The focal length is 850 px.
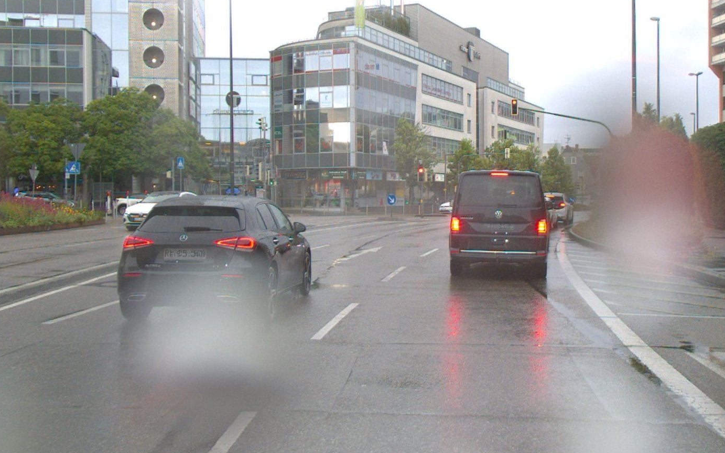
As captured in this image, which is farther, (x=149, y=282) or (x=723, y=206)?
(x=723, y=206)

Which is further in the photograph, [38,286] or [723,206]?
[723,206]

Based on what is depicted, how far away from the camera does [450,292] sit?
42.8ft

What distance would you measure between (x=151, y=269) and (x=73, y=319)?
37.2 inches

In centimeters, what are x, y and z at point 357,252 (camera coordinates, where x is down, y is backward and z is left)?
(63, -2145, 13)

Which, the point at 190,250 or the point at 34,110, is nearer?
the point at 190,250

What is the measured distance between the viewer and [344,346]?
27.4 feet

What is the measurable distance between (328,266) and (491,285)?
3888 mm

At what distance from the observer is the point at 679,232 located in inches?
786

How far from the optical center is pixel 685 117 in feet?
76.0

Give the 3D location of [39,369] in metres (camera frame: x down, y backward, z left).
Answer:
(1.17, -7.48, 2.78)

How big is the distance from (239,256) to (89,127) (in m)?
74.1

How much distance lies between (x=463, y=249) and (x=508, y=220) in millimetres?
968

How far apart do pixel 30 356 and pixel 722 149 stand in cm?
2956

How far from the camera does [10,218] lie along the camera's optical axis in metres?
28.9

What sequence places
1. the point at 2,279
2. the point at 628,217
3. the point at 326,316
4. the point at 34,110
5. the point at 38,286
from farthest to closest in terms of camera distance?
the point at 34,110
the point at 628,217
the point at 2,279
the point at 38,286
the point at 326,316

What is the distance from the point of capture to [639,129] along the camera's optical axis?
22.8 metres

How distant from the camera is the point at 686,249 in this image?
64.3 ft

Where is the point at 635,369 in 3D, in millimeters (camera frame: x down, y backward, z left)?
(1205, -7389, -2408)

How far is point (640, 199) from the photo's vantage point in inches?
884

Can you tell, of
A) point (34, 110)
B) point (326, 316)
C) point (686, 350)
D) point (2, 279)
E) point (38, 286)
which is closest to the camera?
point (686, 350)

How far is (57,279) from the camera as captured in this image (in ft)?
48.3

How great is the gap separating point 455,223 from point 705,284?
463 cm
